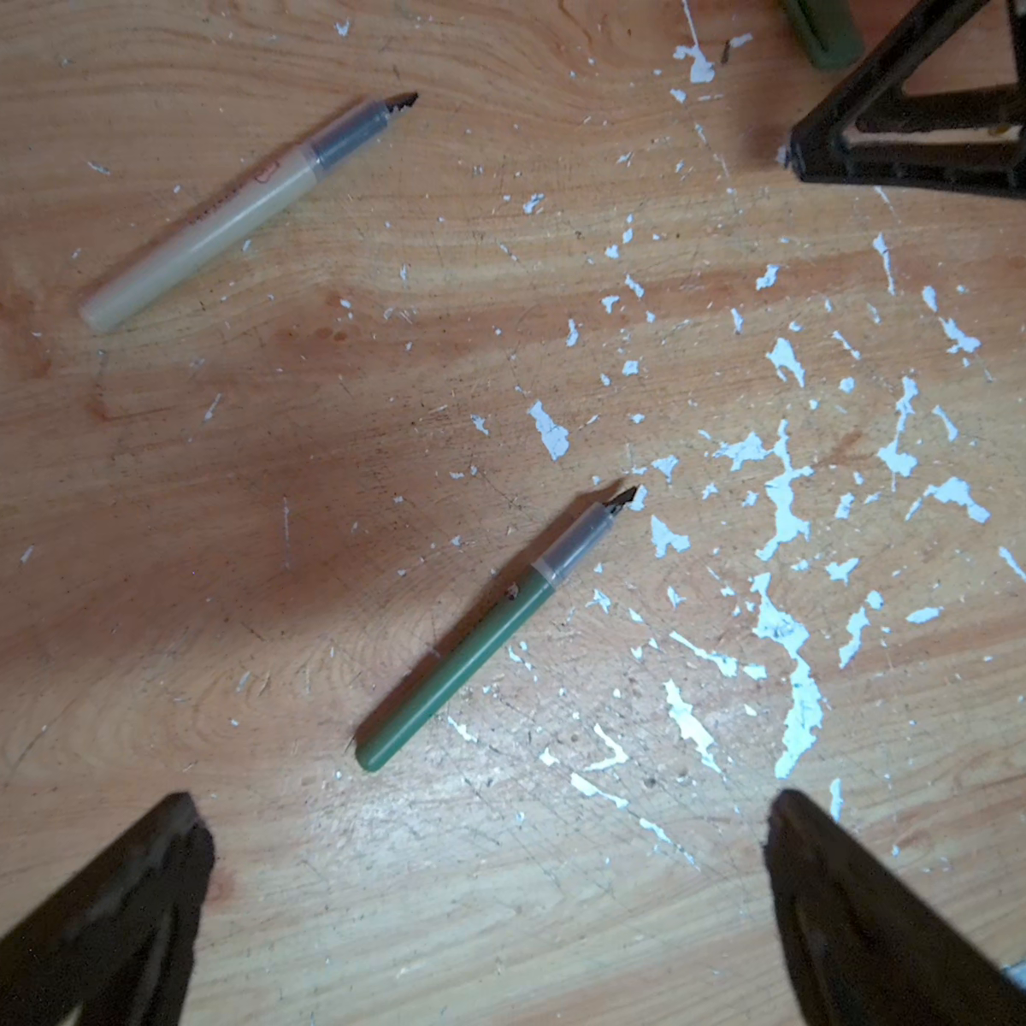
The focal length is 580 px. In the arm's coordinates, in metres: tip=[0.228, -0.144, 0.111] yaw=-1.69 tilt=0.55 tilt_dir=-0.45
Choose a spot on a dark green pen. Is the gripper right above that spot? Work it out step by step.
Dark green pen: pixel (480, 639)
Going straight down, the gripper lands at: (419, 675)
Offset right in the picture ≈ 0.019 m
Offset up in the picture ≈ 0.010 m
Picture right, in the arm's axes = (cos(yaw), sin(yaw)) = (cos(-1.69), sin(-1.69)) = (-0.119, -0.993)
Picture up, in the arm's axes = (-sin(yaw), cos(yaw)) = (0.993, -0.119)
Move = offset right · picture right + offset up · picture up = 0.019 · (-0.119, -0.993) + 0.010 · (0.993, -0.119) = (0.008, -0.020) m
Target = tip + move = (0.228, -0.144) + (0.008, -0.020) = (0.236, -0.164) m
Distance to move = √(0.008² + (-0.020)²) = 0.022 m
Lined up (within 0.02 m)? 0.022 ≥ 0.02, so no
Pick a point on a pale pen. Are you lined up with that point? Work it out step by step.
Pale pen: pixel (223, 224)
Going straight down, the gripper lands at: (419, 675)
Offset right in the picture ≈ -0.061 m
Offset up in the picture ≈ 0.130 m
Picture right, in the arm's axes = (cos(yaw), sin(yaw)) = (cos(-1.69), sin(-1.69)) = (-0.119, -0.993)
Picture up, in the arm's axes = (-sin(yaw), cos(yaw)) = (0.993, -0.119)
Move = offset right · picture right + offset up · picture up = -0.061 · (-0.119, -0.993) + 0.130 · (0.993, -0.119) = (0.136, 0.045) m
Target = tip + move = (0.228, -0.144) + (0.136, 0.045) = (0.364, -0.099) m
Distance to move = √(0.136² + 0.045²) = 0.143 m
Lined up (within 0.02 m)? 0.143 ≥ 0.02, so no
